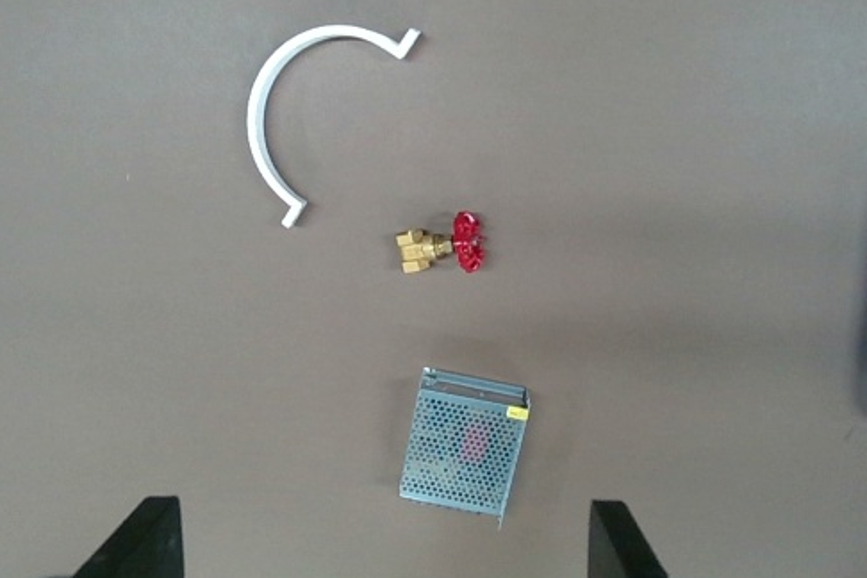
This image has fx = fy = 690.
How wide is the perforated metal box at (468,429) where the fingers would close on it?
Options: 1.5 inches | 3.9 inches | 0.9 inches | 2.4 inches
3.9 inches
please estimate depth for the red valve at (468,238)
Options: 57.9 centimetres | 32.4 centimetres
57.9 centimetres
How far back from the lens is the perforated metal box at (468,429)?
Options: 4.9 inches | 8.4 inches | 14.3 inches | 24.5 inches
24.5 inches
